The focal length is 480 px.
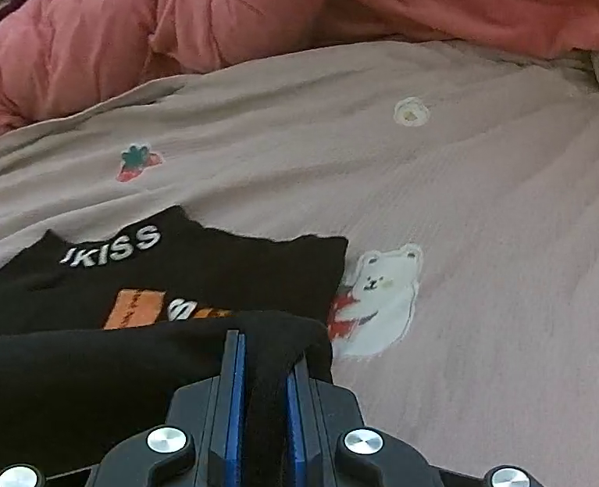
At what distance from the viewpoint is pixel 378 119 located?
433 millimetres

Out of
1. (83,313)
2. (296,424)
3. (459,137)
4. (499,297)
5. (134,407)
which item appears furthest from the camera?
(459,137)

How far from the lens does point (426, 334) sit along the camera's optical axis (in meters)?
0.27

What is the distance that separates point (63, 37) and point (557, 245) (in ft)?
1.93

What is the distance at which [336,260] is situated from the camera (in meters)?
0.32

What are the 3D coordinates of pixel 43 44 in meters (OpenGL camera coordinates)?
(-0.335, 0.262, -0.529)

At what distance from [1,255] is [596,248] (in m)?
0.51

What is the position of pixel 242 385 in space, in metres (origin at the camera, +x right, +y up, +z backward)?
(-0.012, -0.031, -0.100)

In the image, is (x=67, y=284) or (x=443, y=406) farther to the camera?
(x=67, y=284)

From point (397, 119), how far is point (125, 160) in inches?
11.40

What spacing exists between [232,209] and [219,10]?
24.3cm

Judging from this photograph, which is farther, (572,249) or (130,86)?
(130,86)

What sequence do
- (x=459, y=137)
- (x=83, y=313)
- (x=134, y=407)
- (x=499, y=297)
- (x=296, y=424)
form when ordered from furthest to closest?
(x=459, y=137)
(x=83, y=313)
(x=499, y=297)
(x=134, y=407)
(x=296, y=424)

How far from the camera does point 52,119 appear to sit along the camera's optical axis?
572 mm

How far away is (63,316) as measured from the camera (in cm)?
33.1

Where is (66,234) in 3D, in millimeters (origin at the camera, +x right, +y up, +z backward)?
(-217, 7, -412)

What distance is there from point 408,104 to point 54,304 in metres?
0.36

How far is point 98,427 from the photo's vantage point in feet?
0.47

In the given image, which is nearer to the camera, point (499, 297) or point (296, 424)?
point (296, 424)

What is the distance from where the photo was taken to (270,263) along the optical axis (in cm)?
32.9

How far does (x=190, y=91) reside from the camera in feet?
1.73

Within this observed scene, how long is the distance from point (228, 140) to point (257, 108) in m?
0.05

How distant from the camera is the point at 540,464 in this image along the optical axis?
18.7 cm
